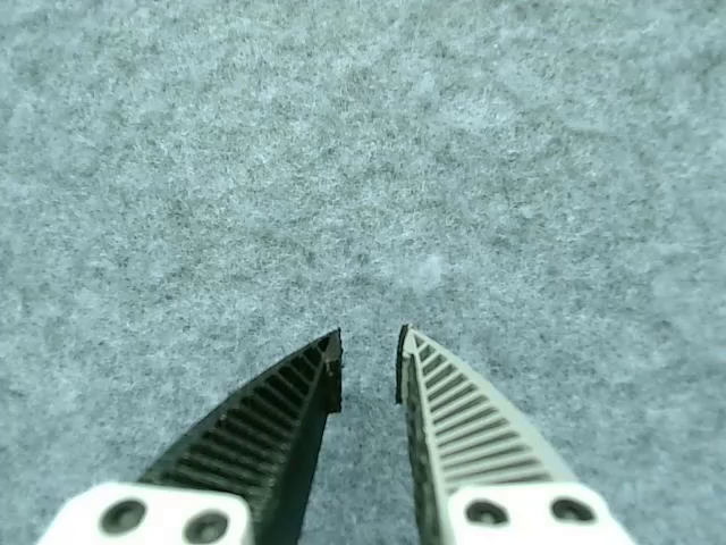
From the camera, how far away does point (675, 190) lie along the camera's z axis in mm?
132

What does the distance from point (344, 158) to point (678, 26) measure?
0.10 m

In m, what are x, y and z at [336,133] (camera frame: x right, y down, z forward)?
(-0.008, -0.039, 0.144)

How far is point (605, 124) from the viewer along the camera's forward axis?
0.14 metres

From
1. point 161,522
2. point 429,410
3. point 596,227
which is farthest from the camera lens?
point 596,227

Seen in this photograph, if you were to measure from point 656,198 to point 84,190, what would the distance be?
0.16 m

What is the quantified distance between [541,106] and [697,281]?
6.0cm

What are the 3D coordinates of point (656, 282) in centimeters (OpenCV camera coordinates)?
(7.4, 0.3, 13.1)

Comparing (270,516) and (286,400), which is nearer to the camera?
(270,516)

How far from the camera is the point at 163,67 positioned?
0.500 feet

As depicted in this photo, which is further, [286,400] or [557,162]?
[557,162]

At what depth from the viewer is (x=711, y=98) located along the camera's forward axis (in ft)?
0.44

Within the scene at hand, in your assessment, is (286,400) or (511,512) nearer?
(511,512)

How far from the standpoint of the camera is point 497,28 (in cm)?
14.1

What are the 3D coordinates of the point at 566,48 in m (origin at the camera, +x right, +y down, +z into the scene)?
(0.055, -0.060, 0.139)

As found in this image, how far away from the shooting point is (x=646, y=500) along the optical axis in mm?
126

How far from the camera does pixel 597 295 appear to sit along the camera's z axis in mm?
132

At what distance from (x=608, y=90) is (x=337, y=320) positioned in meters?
0.10

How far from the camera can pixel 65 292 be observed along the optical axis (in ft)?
0.49

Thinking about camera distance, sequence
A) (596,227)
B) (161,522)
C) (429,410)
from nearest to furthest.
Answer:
1. (161,522)
2. (429,410)
3. (596,227)

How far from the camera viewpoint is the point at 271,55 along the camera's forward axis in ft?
0.49

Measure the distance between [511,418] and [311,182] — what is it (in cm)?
8.3
